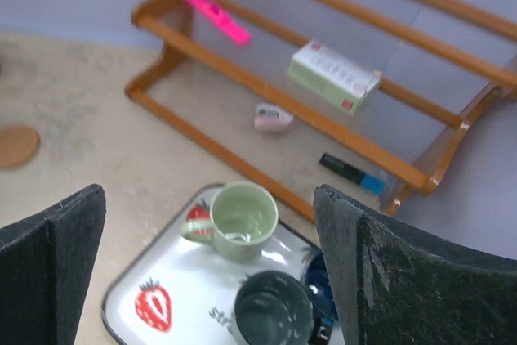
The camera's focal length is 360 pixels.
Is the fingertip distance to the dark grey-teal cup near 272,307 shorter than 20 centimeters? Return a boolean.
False
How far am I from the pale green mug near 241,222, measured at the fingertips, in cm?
39.7
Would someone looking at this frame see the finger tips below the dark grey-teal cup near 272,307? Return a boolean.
False
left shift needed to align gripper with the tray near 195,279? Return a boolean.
True
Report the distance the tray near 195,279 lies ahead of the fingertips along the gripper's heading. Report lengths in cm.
9.0
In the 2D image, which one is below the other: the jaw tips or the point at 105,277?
The point at 105,277
